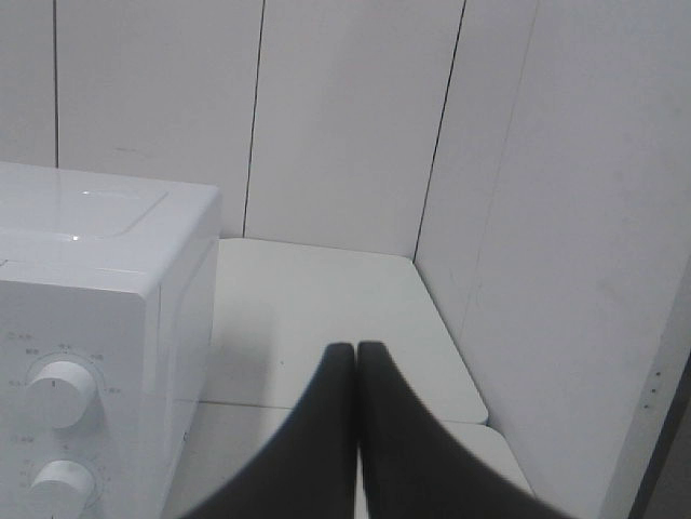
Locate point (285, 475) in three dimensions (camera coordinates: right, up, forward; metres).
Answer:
(-0.008, -0.030, 0.070)

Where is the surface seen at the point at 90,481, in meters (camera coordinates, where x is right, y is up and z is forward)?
(-0.171, -0.162, 0.366)

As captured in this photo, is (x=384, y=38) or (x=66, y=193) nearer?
(x=66, y=193)

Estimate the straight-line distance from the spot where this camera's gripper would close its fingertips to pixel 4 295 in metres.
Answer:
0.285

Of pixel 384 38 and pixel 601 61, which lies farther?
pixel 384 38

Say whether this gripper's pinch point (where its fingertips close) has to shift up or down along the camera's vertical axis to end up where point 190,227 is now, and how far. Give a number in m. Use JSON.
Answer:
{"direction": "up", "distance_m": 0.041}

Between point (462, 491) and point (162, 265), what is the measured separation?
0.327 meters

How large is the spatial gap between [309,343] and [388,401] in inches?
26.34

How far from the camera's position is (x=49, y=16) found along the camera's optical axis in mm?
859

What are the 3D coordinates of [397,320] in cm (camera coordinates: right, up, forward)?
(8.1, -12.6, 84.3)

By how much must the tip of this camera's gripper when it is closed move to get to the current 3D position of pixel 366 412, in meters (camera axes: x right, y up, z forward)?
(0.003, 0.002, -0.027)

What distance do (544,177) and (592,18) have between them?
16.0 cm

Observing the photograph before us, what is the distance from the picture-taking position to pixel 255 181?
0.984 metres

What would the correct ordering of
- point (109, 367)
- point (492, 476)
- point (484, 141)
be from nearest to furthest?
point (492, 476) → point (109, 367) → point (484, 141)

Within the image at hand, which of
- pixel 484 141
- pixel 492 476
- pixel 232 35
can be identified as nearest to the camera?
pixel 492 476

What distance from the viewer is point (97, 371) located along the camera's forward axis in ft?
1.123

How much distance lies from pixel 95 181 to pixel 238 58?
470 millimetres

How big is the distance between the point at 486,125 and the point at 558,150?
0.214m

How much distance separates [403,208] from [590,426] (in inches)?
23.52

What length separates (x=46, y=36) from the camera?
869 mm

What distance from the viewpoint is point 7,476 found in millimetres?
364

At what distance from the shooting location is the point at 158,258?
0.367m

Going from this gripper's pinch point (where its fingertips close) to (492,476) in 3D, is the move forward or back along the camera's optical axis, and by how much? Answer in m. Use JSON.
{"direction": "back", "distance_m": 0.052}

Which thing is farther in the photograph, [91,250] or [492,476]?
[91,250]

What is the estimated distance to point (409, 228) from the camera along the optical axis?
1.030 metres

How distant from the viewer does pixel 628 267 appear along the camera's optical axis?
17.40 inches

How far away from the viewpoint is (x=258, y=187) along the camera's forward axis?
990mm
